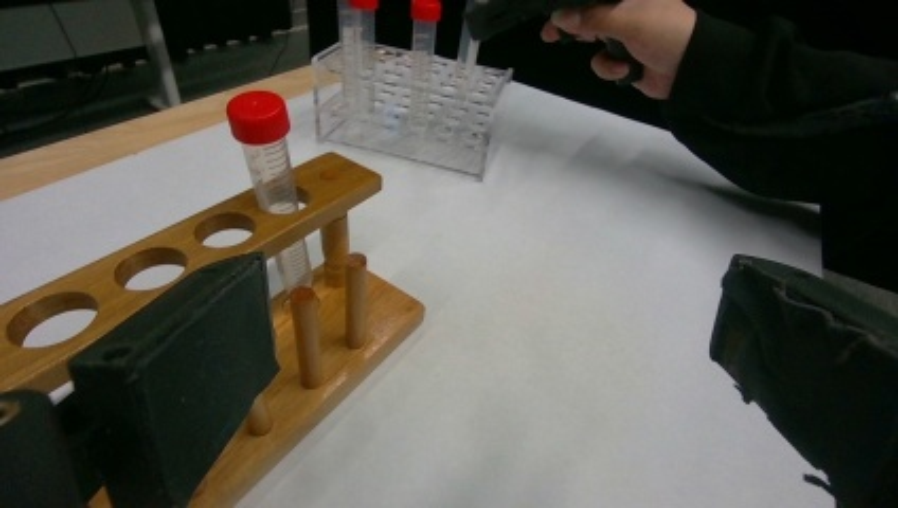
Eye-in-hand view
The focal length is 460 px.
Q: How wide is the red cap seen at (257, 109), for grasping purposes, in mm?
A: 19
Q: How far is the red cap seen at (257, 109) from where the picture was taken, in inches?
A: 6.4
